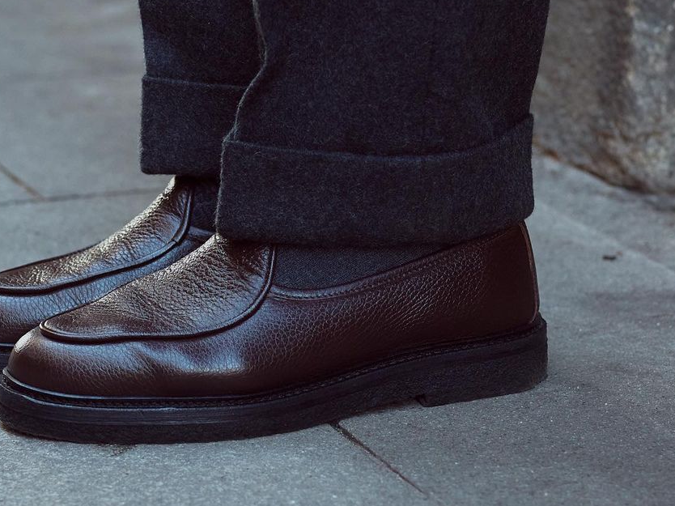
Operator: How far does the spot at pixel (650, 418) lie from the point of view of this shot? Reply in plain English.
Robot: From the viewpoint of this photo, the spot at pixel (650, 418) is 54.5 inches away.
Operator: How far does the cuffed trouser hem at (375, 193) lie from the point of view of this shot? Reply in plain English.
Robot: From the viewpoint of this photo, the cuffed trouser hem at (375, 193) is 53.6 inches away.
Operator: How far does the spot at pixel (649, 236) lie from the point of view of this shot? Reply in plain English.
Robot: From the viewpoint of this photo, the spot at pixel (649, 236) is 67.8 inches away.
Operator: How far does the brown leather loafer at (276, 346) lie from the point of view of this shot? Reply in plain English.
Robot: From the viewpoint of this photo, the brown leather loafer at (276, 346) is 53.5 inches away.
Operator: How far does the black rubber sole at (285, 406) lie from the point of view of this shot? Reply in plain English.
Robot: From the viewpoint of this photo, the black rubber sole at (285, 406) is 53.6 inches away.
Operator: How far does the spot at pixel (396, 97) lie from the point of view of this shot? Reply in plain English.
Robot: From the viewpoint of this photo, the spot at pixel (396, 97) is 53.2 inches away.
